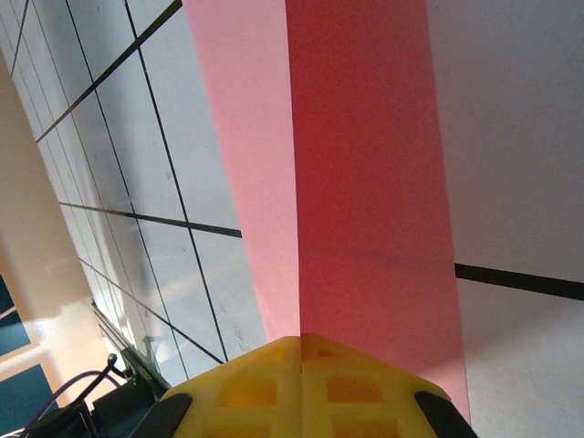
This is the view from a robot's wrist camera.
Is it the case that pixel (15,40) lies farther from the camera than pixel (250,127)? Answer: yep
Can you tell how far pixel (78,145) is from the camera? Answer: 36.0 cm
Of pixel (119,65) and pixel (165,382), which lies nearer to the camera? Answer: pixel (119,65)
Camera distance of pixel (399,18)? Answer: 8.0 cm
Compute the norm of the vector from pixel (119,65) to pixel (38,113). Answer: 35.1 cm
